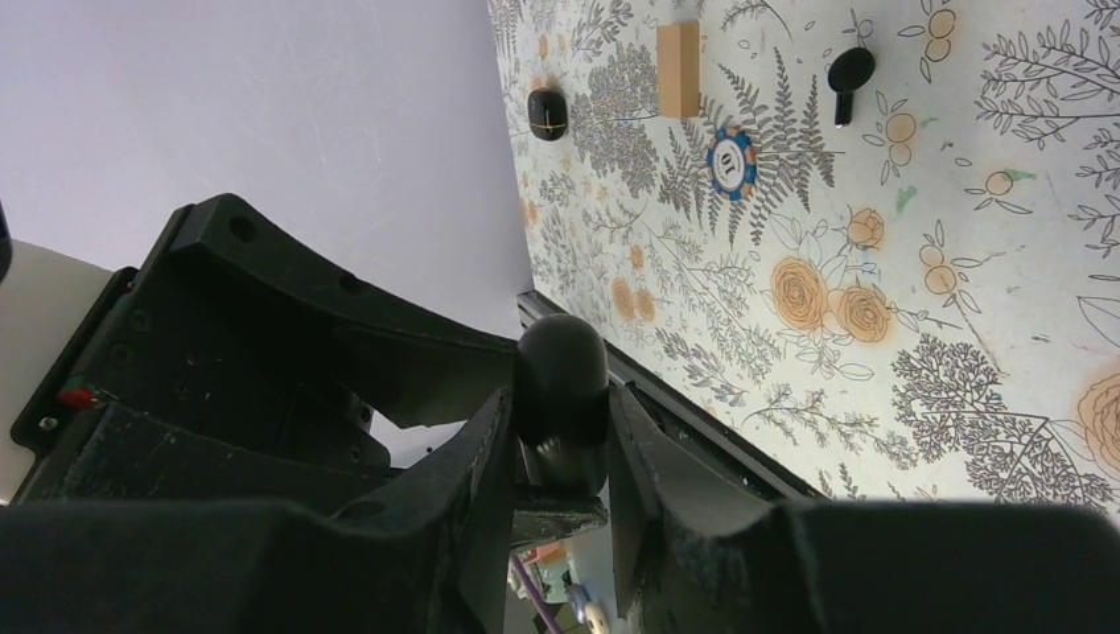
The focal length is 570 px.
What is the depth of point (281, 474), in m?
0.128
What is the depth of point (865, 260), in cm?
25.1
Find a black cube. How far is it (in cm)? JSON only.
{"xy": [547, 112], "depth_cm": 50.1}
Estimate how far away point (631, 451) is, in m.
0.096
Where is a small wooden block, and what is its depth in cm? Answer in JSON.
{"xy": [678, 69], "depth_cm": 31.9}
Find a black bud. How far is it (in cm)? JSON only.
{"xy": [849, 73], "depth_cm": 22.3}
